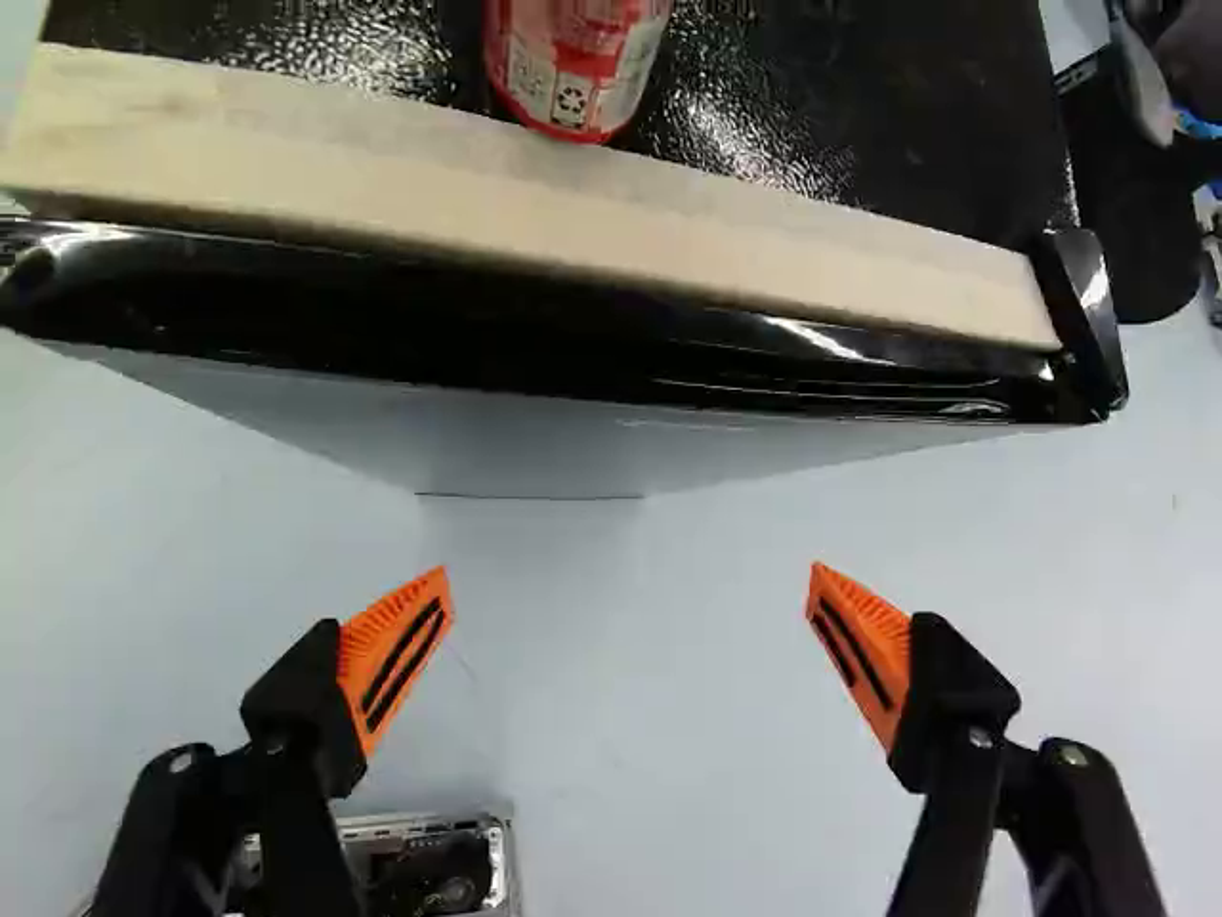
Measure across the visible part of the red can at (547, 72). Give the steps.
Physical span ~ 5.4 cm
Opposite edges: (487, 72), (648, 72)
Span in the image = 648 - 487 = 161 px
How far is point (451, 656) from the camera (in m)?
0.847
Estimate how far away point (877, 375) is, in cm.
21.0
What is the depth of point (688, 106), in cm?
18.7
